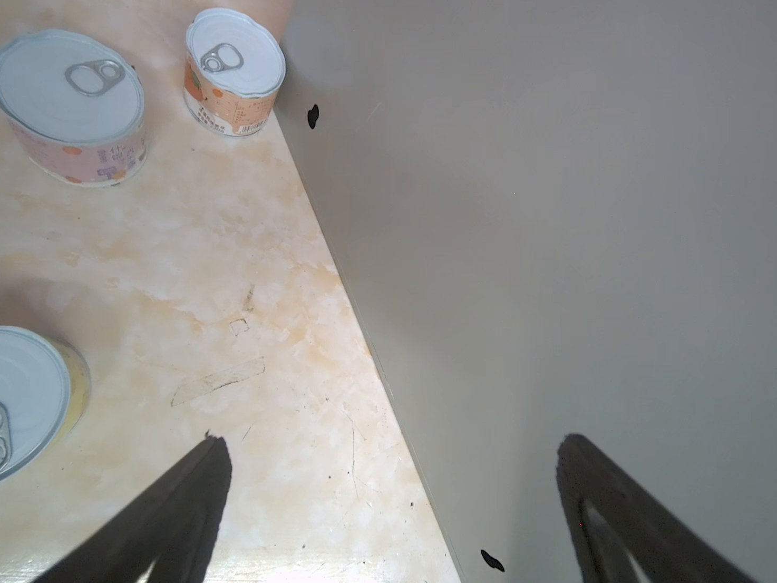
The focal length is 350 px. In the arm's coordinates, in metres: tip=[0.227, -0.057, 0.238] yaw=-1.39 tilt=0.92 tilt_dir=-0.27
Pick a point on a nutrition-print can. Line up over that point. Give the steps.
Nutrition-print can: pixel (66, 89)
Where the gripper would land: (242, 414)
Offset right in the picture ≈ -0.138 m
Offset up in the picture ≈ 0.182 m
Picture right, in the arm's axes = (cos(yaw), sin(yaw)) = (cos(-1.39), sin(-1.39)) = (0.180, -0.984)
Picture up, in the arm's axes = (-sin(yaw), cos(yaw)) = (0.984, 0.180)
Move = offset right · picture right + offset up · picture up = -0.138 · (0.180, -0.984) + 0.182 · (0.984, 0.180) = (0.154, 0.169) m
New position = tip + move = (0.227, -0.057) + (0.154, 0.169) = (0.381, 0.112) m
Length of the move = √(0.154² + 0.169²) = 0.229 m
Lined up before moving (within 0.02 m)? 0.229 ≥ 0.02, so no
